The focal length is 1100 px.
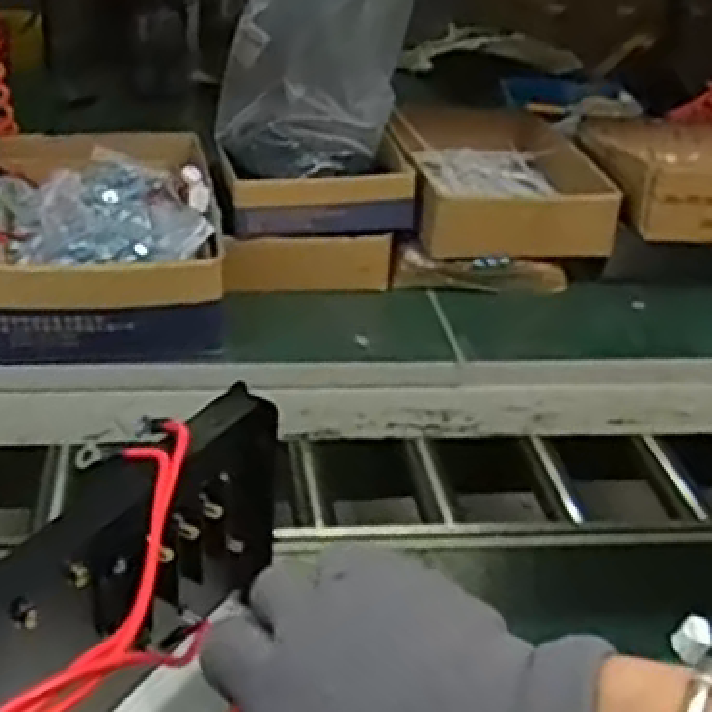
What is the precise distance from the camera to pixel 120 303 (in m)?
0.69

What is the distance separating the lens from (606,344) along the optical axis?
0.78 meters

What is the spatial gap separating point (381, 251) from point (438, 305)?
0.190ft

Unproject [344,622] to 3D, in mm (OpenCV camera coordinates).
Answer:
(-4, 83, 350)

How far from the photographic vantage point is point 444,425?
755 mm

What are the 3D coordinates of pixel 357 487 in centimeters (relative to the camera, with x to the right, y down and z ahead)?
(0.2, 20.8, 177.2)

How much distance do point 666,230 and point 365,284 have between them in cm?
21.8

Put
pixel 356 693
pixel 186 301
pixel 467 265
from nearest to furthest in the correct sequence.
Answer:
pixel 356 693, pixel 186 301, pixel 467 265

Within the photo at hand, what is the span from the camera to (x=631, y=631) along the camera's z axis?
3.983 ft

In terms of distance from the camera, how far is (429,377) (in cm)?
74.6

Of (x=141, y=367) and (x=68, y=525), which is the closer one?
(x=68, y=525)

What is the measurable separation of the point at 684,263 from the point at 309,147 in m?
0.32

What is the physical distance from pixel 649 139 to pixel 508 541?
1.533 ft

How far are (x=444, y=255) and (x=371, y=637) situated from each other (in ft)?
1.58

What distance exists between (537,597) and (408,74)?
1.94 m

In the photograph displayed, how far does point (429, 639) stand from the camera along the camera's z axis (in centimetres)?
34.1

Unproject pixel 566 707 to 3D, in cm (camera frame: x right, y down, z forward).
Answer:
(5.9, 10.0, 32.5)

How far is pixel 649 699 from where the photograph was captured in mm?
323

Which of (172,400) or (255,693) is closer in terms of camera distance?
(255,693)

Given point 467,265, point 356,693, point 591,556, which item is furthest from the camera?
point 591,556

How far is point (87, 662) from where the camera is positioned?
1.259 ft

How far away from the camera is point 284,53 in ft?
2.79

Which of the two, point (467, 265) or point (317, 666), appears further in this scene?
point (467, 265)
